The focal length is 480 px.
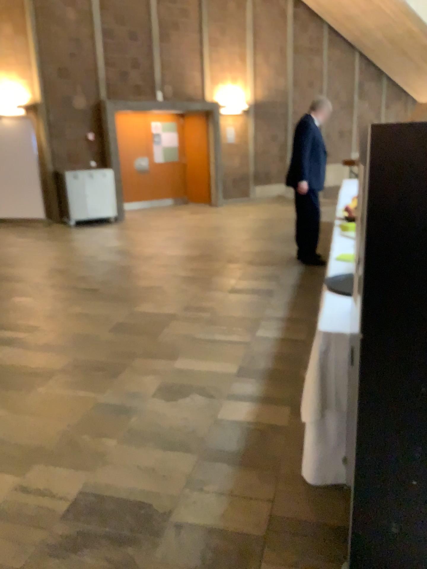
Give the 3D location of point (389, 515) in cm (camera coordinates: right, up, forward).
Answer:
(51, -68, 141)

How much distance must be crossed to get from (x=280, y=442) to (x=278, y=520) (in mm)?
520

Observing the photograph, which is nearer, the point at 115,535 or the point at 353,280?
the point at 353,280

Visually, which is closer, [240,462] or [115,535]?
[115,535]

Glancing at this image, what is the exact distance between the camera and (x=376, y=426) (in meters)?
1.34

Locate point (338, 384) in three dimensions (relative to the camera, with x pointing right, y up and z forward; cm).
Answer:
(53, -44, 206)

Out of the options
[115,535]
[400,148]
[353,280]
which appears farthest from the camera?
[115,535]

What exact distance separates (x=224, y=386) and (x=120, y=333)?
1.23 metres

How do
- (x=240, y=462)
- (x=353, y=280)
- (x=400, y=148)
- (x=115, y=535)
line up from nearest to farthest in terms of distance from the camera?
(x=400, y=148)
(x=353, y=280)
(x=115, y=535)
(x=240, y=462)

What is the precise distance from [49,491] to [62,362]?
1.35 m

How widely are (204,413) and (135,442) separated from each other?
434 mm

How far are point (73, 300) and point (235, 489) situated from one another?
3.04 m

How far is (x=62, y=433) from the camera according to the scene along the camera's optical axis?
102 inches

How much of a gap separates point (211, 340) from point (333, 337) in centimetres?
182

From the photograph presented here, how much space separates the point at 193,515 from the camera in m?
1.99

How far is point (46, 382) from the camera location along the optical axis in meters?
3.15

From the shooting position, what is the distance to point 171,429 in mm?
2600

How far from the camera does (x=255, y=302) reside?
4.48m

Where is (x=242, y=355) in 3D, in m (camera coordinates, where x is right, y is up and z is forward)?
(0.20, -0.52, 3.42)

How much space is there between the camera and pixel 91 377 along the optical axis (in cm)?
319

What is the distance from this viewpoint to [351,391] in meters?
1.54

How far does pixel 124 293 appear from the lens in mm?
4855
